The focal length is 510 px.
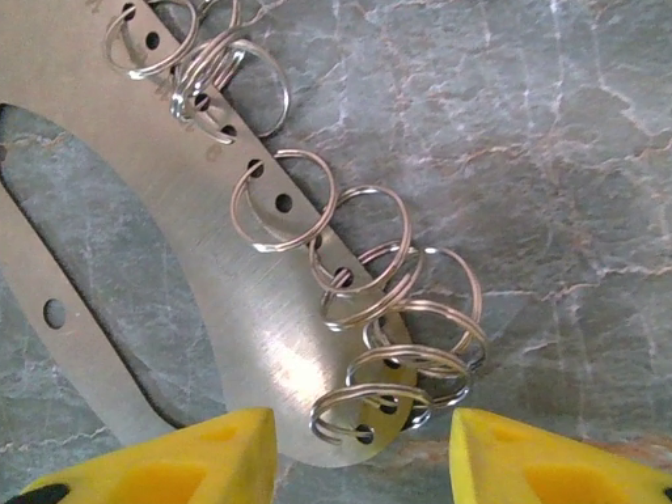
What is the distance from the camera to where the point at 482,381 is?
0.097 meters

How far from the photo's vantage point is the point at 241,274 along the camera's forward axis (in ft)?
0.375

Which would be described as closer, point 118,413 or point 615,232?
point 615,232

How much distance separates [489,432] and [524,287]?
0.092 feet

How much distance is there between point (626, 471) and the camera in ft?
0.217

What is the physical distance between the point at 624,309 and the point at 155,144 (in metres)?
0.105

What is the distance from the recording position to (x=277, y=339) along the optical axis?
0.112m

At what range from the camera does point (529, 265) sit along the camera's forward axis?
0.092m

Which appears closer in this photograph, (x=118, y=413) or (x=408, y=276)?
(x=408, y=276)

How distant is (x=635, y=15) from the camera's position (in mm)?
83

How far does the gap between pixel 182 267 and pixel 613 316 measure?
9.1cm

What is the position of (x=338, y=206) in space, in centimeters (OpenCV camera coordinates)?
(0.1, -0.9, 10.6)

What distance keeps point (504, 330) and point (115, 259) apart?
3.69 inches

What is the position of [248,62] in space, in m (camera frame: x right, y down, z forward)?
(-0.019, -0.041, 0.112)

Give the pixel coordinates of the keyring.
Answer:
(275, 246)

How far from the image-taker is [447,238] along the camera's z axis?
98 mm

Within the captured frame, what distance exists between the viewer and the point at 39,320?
14.0cm

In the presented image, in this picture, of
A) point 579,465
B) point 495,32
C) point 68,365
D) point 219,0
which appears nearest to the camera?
point 579,465
